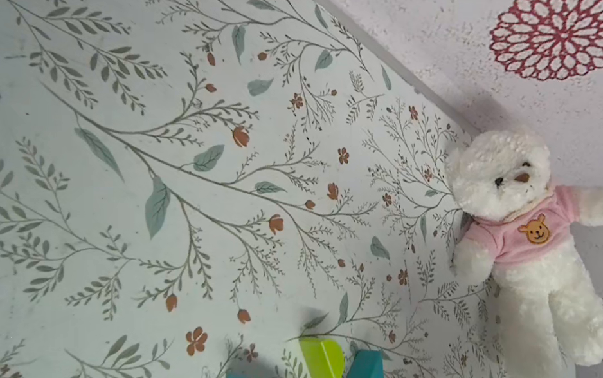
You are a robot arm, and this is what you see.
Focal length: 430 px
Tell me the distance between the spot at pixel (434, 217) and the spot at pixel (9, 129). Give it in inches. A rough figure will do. 16
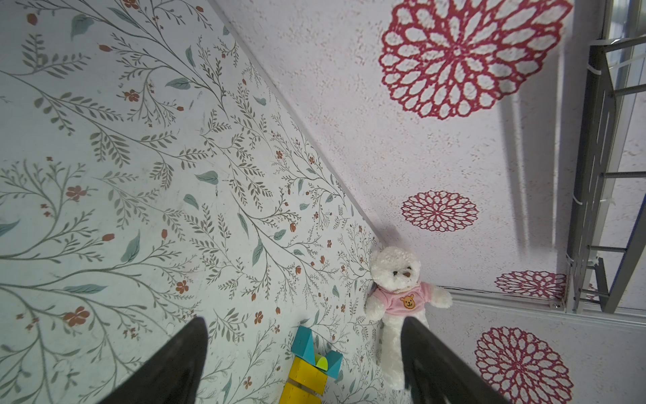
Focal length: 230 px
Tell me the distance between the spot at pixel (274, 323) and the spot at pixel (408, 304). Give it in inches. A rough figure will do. 15
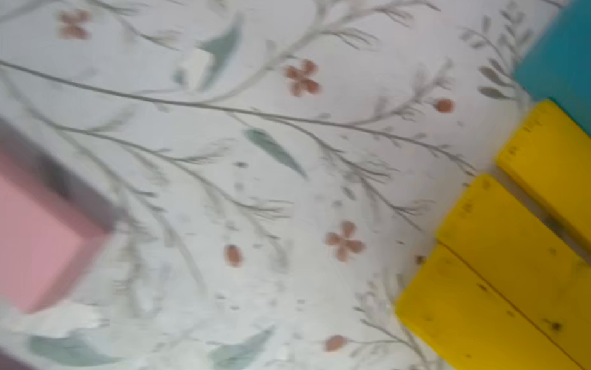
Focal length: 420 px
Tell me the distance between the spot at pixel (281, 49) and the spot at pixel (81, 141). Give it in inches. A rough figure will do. 3
